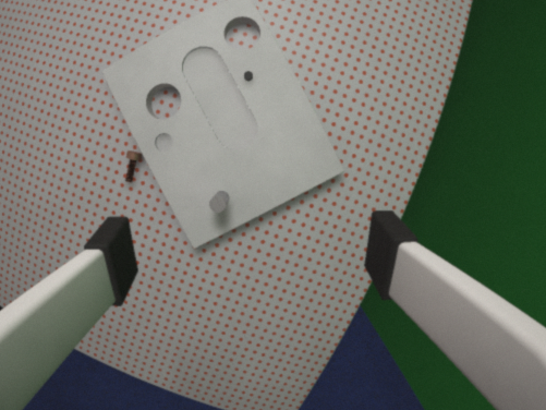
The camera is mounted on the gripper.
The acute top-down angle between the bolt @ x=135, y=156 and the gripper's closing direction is 74 deg.
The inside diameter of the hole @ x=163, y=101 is 3 centimetres.
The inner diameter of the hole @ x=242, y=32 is 3 centimetres.
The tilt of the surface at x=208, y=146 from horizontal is 0 deg.
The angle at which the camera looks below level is 80 deg.
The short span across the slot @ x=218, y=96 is 4 centimetres.
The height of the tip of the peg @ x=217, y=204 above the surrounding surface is 3 centimetres.
